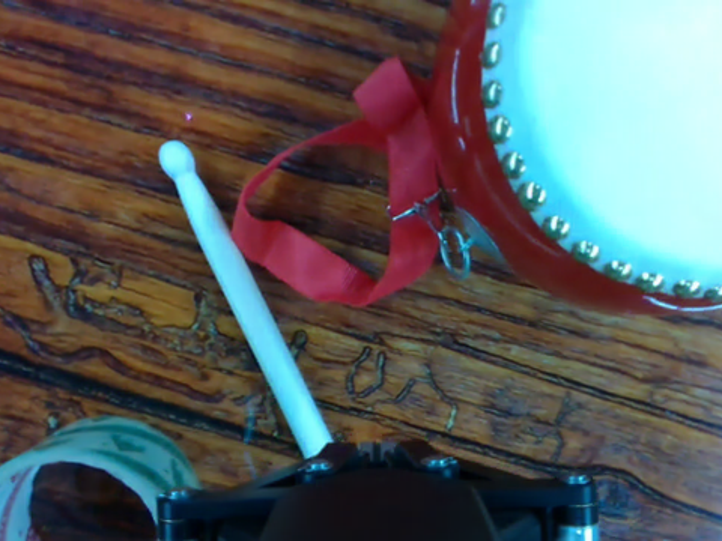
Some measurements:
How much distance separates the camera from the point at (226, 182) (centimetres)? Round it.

33 centimetres

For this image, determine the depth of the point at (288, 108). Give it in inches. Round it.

13 inches

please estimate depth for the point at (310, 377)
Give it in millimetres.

336 millimetres

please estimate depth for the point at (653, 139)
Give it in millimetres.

226 millimetres

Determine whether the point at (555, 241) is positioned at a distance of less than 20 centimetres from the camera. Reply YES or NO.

NO

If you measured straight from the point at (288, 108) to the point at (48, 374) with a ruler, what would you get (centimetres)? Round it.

17 centimetres

